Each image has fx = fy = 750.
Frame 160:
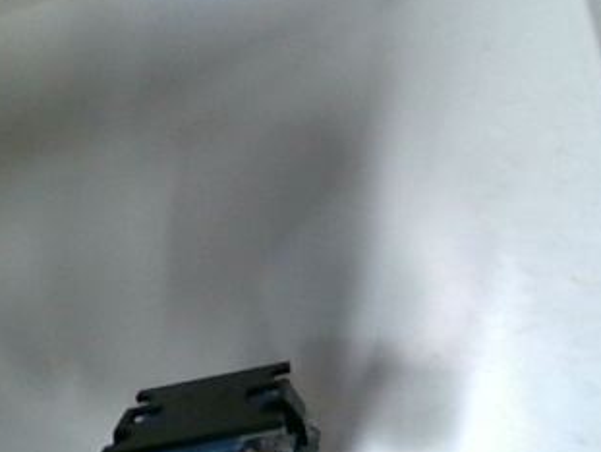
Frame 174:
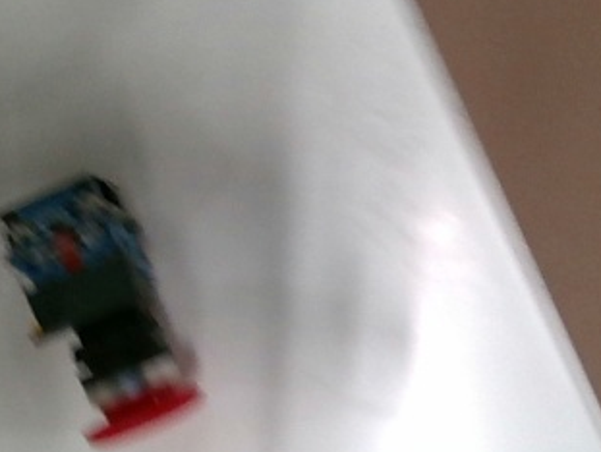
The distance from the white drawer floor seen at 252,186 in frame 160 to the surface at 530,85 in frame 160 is 7.4cm.
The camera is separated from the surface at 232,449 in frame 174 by 25.7cm.
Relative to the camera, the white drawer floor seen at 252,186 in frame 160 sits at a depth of 19.0cm.
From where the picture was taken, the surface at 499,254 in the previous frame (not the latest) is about 18.9cm away.
